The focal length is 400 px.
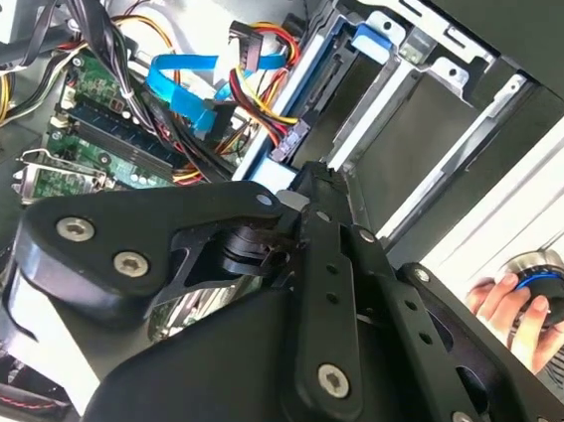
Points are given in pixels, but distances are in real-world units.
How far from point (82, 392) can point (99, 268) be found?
20 mm

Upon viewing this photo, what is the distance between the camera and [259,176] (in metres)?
0.204

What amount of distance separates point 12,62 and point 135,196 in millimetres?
211

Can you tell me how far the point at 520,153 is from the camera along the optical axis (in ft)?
0.558

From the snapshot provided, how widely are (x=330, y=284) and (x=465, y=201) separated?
126mm

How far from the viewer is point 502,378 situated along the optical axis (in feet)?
0.293

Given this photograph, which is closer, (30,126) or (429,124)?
(429,124)

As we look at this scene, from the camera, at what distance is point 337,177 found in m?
0.154

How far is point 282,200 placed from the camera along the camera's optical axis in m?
0.123

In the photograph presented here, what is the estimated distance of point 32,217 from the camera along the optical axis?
6.8cm

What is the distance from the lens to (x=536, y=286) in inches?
15.26

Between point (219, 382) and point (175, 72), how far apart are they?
0.938ft

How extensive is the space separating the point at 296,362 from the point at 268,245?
48mm

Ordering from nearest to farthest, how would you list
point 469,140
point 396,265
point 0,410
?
point 469,140, point 396,265, point 0,410

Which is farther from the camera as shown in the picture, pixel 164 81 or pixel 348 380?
pixel 164 81

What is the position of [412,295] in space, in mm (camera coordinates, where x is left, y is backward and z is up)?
(-32, -97, -21)

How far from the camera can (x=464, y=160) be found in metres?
0.179

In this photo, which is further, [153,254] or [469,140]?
[469,140]

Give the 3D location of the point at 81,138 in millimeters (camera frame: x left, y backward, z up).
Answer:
(173, -341, 62)

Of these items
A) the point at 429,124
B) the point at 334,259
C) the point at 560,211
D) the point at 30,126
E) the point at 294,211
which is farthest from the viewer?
the point at 560,211

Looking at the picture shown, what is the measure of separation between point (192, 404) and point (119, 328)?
21 mm

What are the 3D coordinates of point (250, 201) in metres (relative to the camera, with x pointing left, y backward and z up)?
(0.009, -0.110, 0.003)

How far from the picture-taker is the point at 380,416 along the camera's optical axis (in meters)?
0.069
